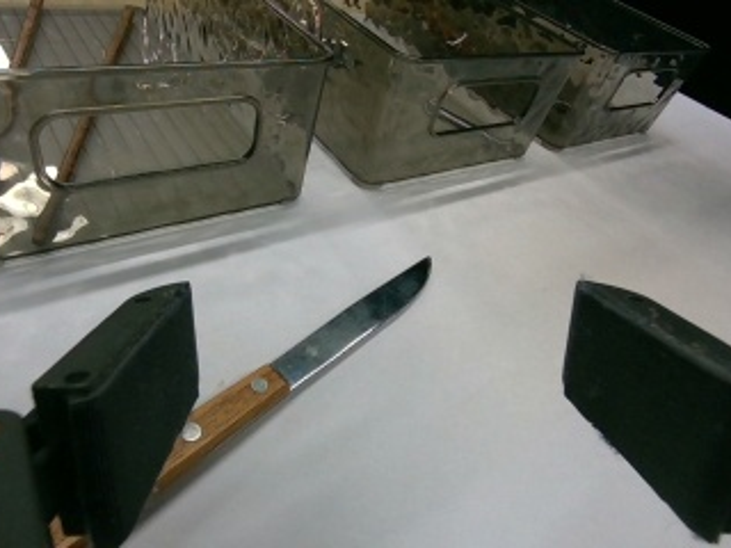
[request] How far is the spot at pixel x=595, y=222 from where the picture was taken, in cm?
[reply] around 32.3 centimeters
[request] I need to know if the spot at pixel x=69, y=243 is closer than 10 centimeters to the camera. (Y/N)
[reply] N
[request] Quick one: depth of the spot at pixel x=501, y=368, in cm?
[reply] around 21.1 centimeters
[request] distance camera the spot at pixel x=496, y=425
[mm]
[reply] around 190 millimeters
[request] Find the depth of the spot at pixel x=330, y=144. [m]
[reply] around 0.294 meters
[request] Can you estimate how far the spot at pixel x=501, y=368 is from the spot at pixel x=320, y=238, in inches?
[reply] around 4.0 inches
